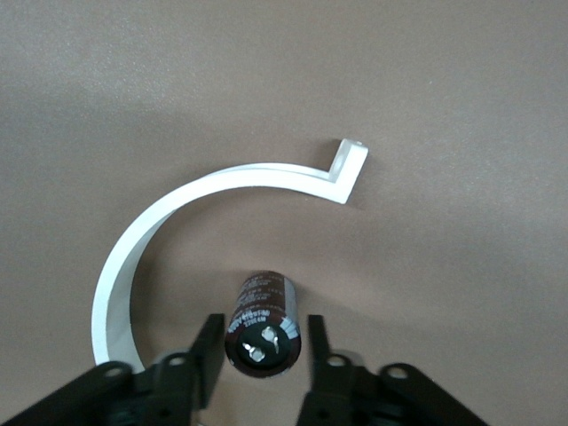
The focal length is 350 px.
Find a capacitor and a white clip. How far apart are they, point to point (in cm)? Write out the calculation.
Capacitor: at (264, 318), depth ≈ 12.9 cm
White clip: at (169, 206), depth ≈ 14.0 cm
Gap across the image ≈ 5.8 cm
Depth gap = 14.0 − 12.9 = 1.1 cm
Total distance = √(gap across the image² + depth gap²) = √(5.8² + 1.1²) = 5.9 cm
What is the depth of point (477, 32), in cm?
15.3
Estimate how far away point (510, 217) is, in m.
0.170
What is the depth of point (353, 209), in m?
0.167
